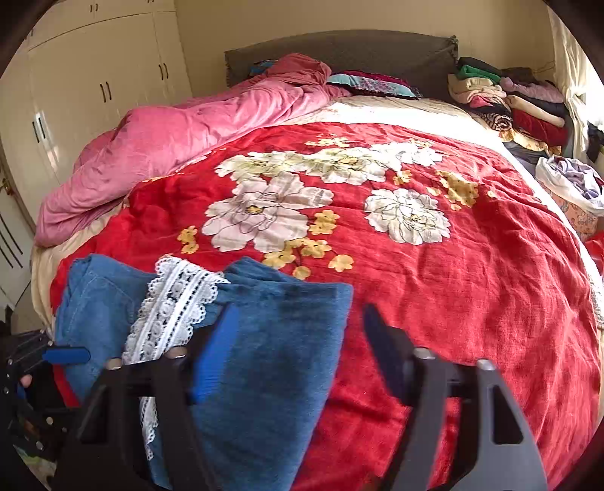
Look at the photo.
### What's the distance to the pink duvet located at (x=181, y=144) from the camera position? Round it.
50 centimetres.

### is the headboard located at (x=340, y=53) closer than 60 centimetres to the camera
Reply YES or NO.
NO.

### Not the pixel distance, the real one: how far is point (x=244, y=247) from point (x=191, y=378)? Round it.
19 centimetres.

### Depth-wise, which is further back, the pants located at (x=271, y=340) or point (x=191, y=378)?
The pants located at (x=271, y=340).

